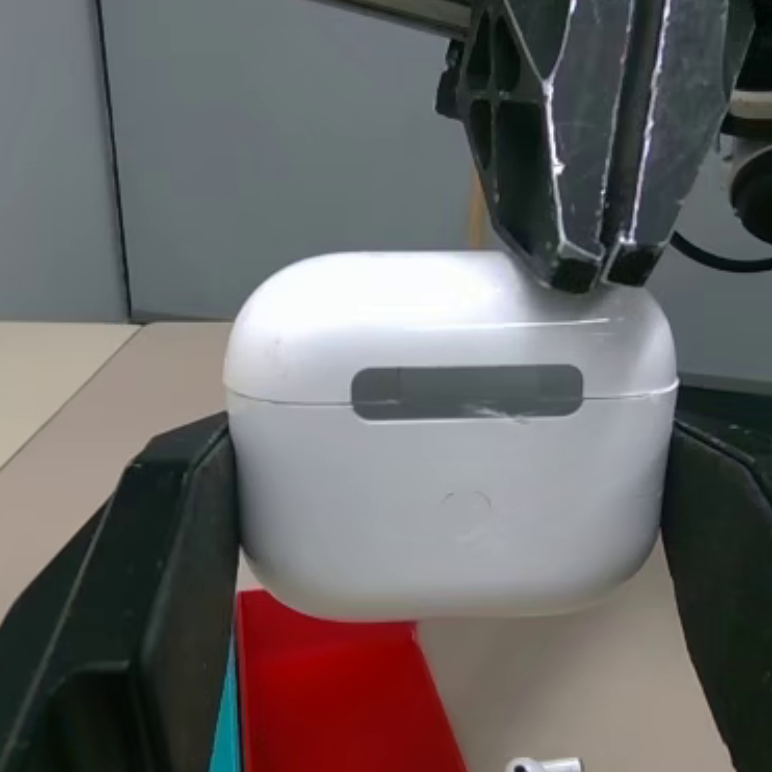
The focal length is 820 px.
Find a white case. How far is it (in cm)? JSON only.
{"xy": [433, 469], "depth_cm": 9.0}
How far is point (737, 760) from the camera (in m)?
0.073
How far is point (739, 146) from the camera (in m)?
0.303
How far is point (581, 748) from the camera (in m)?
0.262
